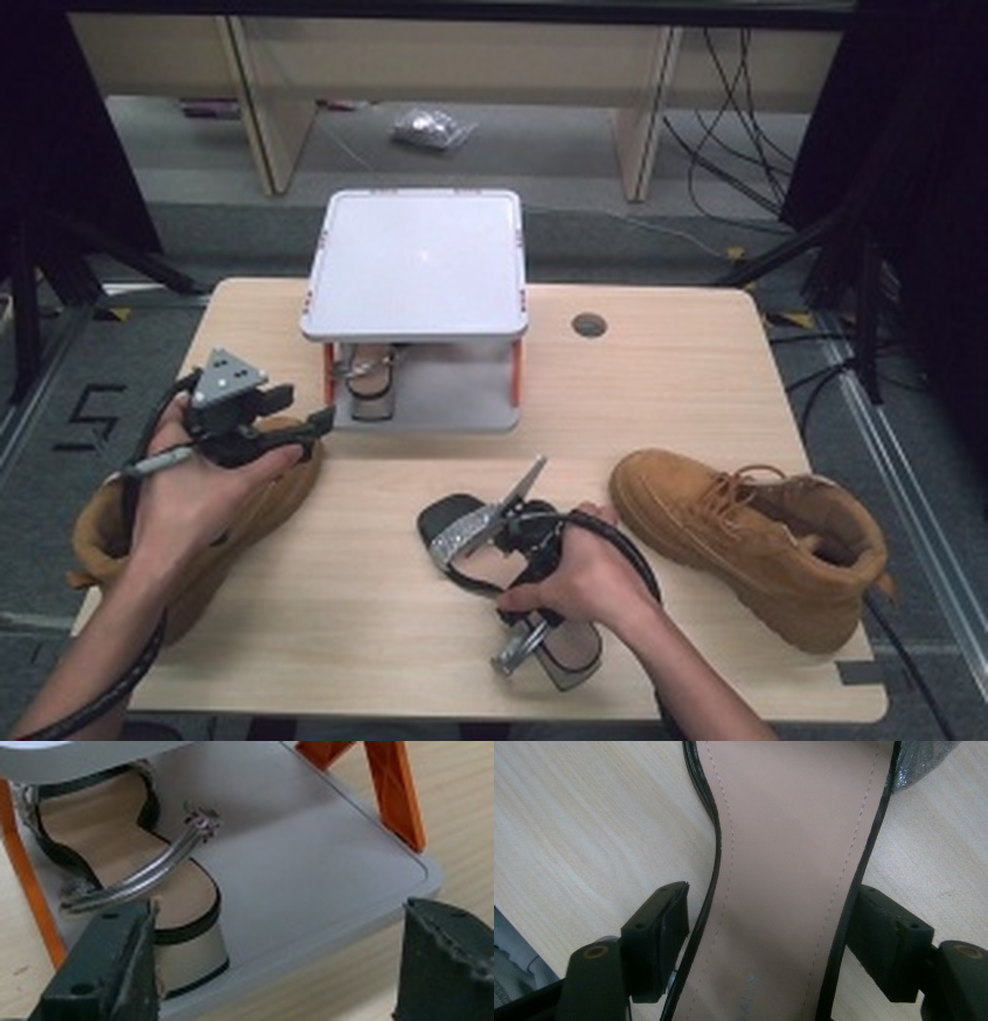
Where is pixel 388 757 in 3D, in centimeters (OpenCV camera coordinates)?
(9.1, -7.9, 36.1)

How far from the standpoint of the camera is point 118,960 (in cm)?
8.2

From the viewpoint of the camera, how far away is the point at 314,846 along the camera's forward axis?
375 millimetres

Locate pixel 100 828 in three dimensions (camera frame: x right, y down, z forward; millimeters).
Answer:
(-92, -33, 347)

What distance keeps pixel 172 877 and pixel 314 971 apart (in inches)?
3.98

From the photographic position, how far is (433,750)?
18.81 inches

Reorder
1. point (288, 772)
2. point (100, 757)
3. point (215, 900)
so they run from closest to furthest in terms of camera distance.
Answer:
point (100, 757) → point (215, 900) → point (288, 772)

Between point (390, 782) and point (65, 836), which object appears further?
point (390, 782)

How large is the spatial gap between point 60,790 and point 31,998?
15.9 centimetres

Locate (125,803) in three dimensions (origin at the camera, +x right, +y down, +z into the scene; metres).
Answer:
(-0.084, -0.053, 0.381)

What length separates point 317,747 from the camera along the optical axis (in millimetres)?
434

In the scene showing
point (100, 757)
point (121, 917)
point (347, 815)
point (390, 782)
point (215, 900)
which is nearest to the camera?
point (121, 917)

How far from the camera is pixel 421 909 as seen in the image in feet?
0.323

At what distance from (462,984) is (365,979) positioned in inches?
9.36

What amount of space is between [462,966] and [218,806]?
33.4 cm

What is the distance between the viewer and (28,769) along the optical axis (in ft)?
0.523

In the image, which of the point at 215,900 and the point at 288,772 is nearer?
the point at 215,900

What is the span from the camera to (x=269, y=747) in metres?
0.462

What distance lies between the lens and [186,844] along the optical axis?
0.248 metres

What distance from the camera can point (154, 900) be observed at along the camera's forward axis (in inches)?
10.40

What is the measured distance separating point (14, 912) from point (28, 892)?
79 millimetres

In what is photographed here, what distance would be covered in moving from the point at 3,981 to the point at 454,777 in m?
0.363

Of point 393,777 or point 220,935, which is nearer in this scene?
point 220,935
